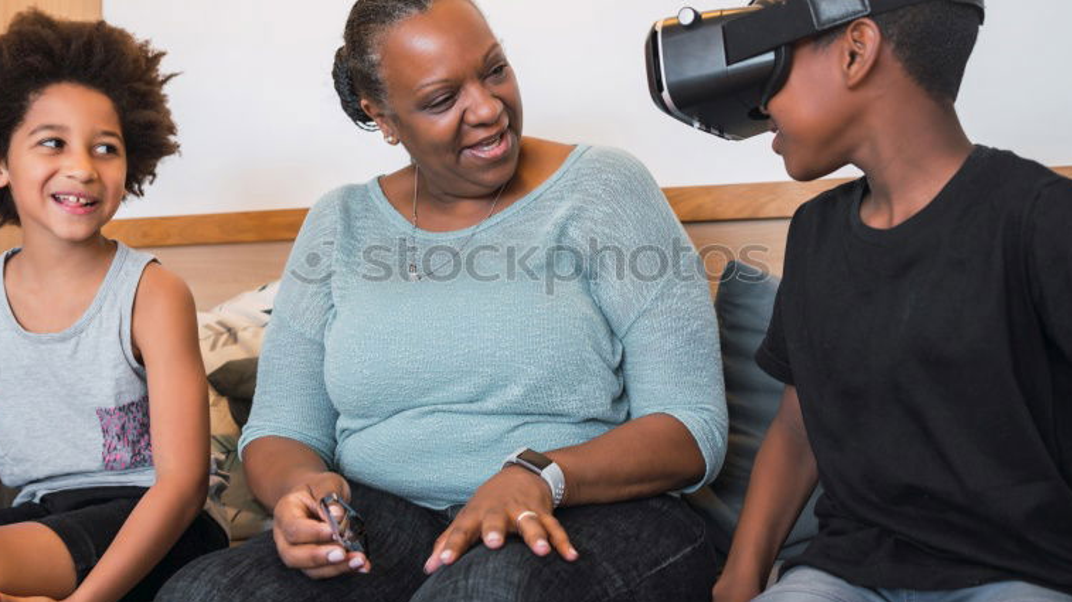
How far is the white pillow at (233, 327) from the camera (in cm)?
196.8
